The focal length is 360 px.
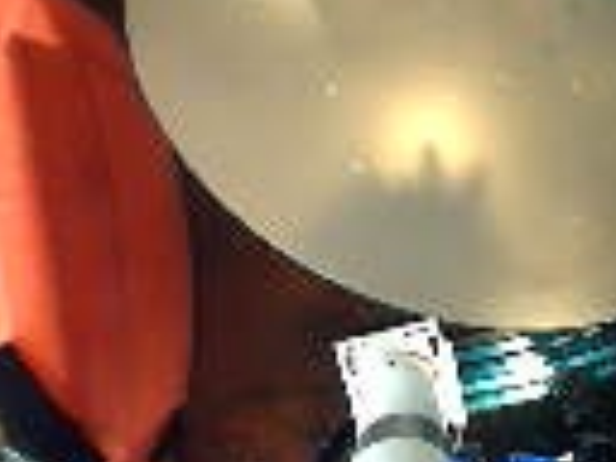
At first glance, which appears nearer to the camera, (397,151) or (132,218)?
(397,151)

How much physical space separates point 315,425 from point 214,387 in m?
0.38

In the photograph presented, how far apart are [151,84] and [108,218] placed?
1.661 feet

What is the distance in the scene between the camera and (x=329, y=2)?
1.146ft

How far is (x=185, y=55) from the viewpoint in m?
0.39

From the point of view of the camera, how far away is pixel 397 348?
0.41 m

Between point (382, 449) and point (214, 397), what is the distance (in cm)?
107.1

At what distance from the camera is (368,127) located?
1.156ft

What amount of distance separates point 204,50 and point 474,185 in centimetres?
32.1

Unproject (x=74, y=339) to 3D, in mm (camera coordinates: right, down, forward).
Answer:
(-510, 227, 666)

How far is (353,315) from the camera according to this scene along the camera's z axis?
1.03 metres

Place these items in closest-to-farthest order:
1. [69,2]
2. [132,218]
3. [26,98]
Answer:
[26,98]
[132,218]
[69,2]

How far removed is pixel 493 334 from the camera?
0.40 meters

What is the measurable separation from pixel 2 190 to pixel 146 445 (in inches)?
40.60

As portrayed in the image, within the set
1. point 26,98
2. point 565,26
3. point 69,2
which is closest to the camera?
point 565,26

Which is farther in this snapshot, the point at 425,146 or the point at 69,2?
the point at 69,2

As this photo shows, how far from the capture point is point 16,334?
0.65m

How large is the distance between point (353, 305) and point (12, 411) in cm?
91.6

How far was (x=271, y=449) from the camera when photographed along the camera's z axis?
113.6 cm

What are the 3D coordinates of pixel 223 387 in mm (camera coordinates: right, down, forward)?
(-290, 541, 1149)

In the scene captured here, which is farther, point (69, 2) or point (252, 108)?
point (69, 2)

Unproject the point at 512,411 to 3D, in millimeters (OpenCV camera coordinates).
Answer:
(271, 225, 397)

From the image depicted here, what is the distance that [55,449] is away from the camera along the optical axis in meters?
0.56
